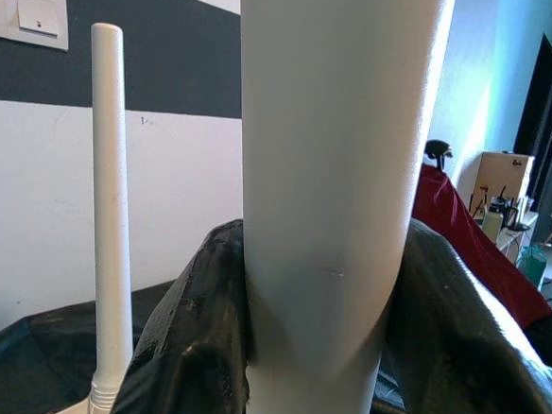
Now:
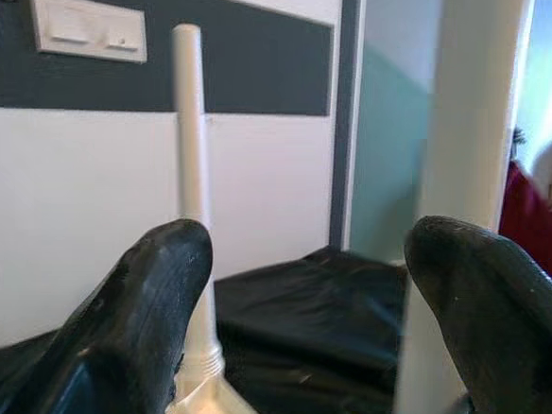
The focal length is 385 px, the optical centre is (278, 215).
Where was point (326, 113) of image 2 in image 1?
hidden
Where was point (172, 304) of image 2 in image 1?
on the gripper
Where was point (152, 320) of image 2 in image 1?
on the gripper
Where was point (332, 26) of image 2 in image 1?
hidden
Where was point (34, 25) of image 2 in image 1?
out of view
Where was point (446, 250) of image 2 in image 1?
on the gripper
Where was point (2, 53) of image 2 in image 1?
out of view
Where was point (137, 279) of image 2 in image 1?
on the gripper
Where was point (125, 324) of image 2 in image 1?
on the gripper
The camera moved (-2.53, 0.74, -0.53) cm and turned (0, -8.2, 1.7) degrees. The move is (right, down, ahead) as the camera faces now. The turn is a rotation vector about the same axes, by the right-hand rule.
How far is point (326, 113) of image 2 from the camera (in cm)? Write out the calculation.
In image 1: hidden, so can't triangulate
Depth by eye: about 100.4 cm
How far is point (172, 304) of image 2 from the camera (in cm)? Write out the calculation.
In image 1: it moves with the camera, so can't triangulate
Depth by eye: about 7.2 cm
